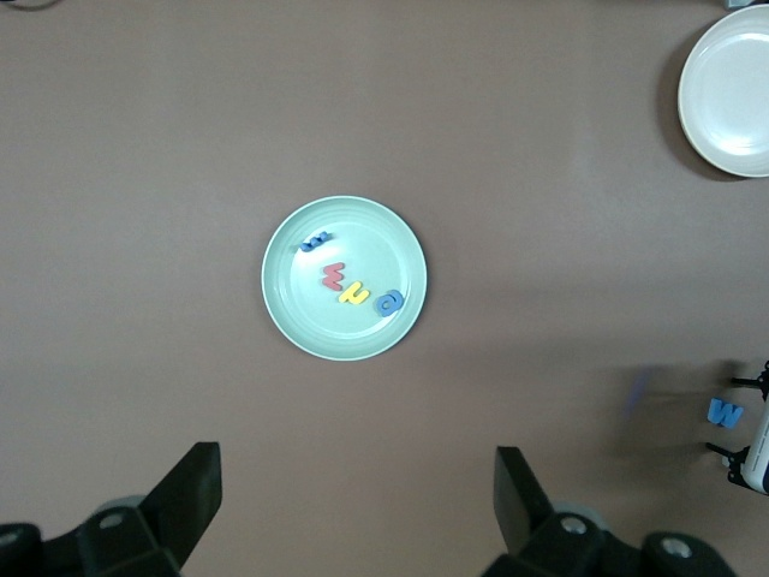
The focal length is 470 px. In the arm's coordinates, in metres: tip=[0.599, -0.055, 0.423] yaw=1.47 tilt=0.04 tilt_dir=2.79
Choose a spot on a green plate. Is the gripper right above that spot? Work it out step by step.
Green plate: pixel (369, 239)
Going straight down, the gripper lands at: (377, 328)
Offset right in the image ≈ -0.007 m
Offset up in the image ≈ 0.111 m
Image right, in the arm's axes = (cos(yaw), sin(yaw)) = (cos(1.47), sin(1.47)) = (0.101, 0.995)
Image up, in the arm's axes = (-sin(yaw), cos(yaw)) = (-0.995, 0.101)
Move = offset right × image right + offset up × image up = -0.007 × (0.101, 0.995) + 0.111 × (-0.995, 0.101) = (-0.111, 0.004) m
Target = tip + move = (0.599, -0.055) + (-0.111, 0.004) = (0.488, -0.051) m
Distance to move = √((-0.111)² + 0.004²) = 0.111 m
Lined up (within 0.02 m)? 0.111 ≥ 0.02, so no
